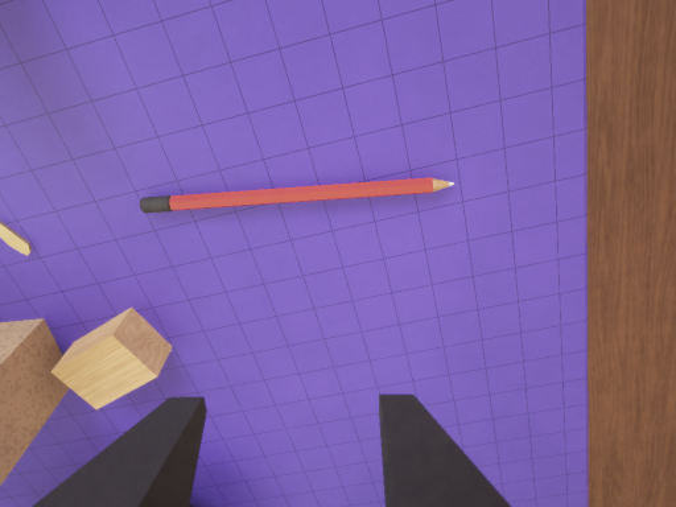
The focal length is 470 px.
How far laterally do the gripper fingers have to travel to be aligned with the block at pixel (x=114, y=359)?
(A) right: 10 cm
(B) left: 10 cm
B
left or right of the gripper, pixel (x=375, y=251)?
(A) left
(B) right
B
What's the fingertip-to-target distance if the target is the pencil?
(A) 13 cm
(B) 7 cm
A
